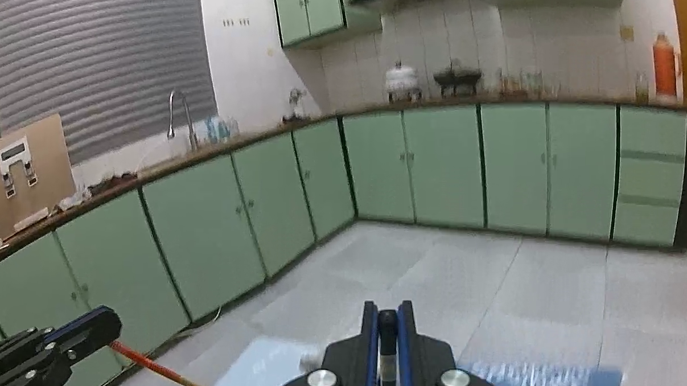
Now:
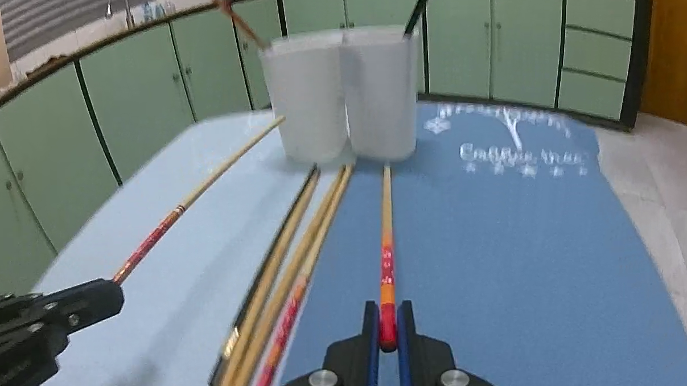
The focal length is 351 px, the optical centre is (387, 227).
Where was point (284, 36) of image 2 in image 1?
[346, 164]
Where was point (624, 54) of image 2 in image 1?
[677, 177]
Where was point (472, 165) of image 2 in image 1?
out of view
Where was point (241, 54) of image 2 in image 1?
[304, 183]
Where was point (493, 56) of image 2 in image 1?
[550, 189]
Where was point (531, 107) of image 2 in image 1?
[588, 241]
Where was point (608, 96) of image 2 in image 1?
[662, 221]
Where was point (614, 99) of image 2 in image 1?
[668, 224]
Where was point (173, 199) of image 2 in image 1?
out of view
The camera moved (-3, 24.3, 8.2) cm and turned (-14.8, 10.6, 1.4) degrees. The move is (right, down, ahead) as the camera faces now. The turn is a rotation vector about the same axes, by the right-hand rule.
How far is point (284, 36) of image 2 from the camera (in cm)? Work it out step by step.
Same point in image 1: (346, 164)
Lens distortion: too large to triangulate
Depth by eye ~ 196.8 cm
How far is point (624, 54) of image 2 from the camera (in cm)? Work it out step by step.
Same point in image 1: (677, 177)
Lens distortion: too large to triangulate
Depth by eye ~ 129.9 cm
